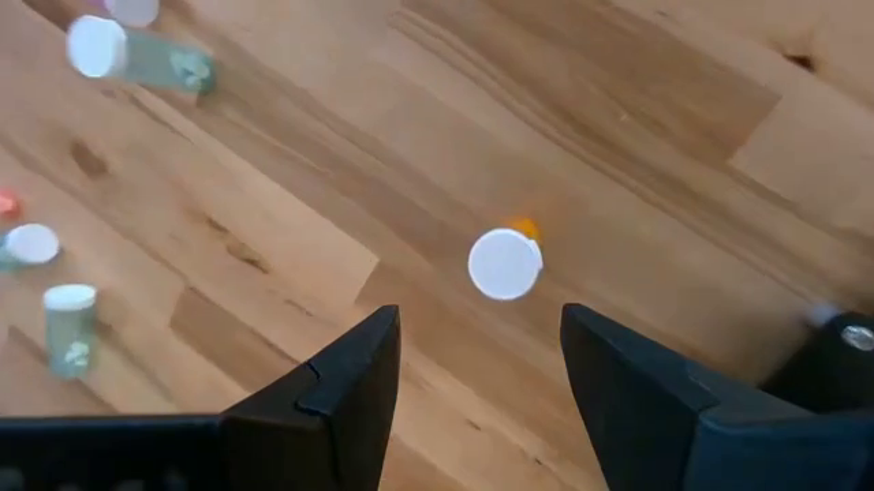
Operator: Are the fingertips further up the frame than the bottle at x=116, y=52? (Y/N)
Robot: N
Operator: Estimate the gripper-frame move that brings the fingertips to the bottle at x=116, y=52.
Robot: left: 16.0 centimetres; up: 6.8 centimetres; forward: 11.9 centimetres
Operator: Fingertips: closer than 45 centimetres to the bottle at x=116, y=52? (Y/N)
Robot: Y
